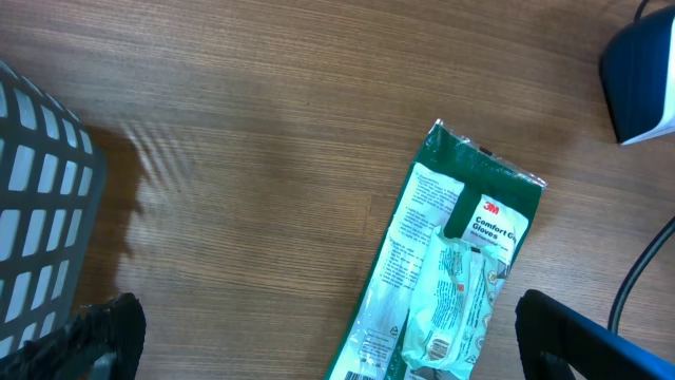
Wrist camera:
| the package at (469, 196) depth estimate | 32.5 cm |
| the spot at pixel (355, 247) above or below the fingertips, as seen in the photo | above |
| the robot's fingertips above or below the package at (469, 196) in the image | below |
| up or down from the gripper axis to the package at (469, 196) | down |
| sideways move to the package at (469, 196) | 12.6 cm right |
